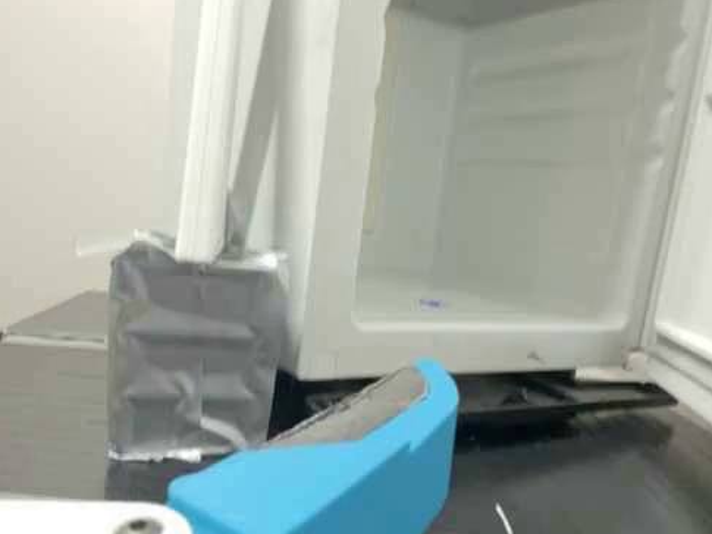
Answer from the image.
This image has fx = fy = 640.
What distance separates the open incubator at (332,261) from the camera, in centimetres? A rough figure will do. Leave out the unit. 38
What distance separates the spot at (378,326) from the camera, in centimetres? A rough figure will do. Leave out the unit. 41
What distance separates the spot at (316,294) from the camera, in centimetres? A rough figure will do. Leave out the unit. 38
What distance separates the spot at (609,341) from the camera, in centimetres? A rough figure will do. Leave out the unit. 52
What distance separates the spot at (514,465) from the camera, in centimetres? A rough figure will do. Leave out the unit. 39
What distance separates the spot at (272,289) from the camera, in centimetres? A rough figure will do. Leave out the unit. 35
